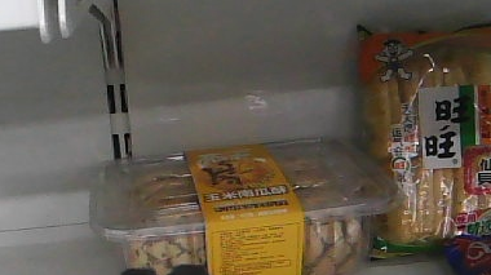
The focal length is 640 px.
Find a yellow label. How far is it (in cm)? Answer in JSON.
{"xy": [253, 214], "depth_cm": 46.7}
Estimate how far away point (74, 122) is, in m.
0.606
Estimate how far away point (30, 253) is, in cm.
63.5
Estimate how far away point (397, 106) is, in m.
0.551
